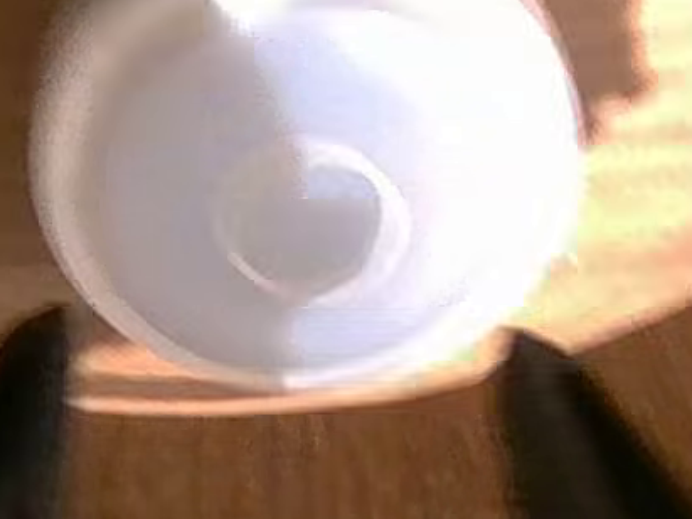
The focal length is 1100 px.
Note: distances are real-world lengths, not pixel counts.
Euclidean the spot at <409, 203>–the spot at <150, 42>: 4 cm
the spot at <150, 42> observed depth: 16 cm
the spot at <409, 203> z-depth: 17 cm
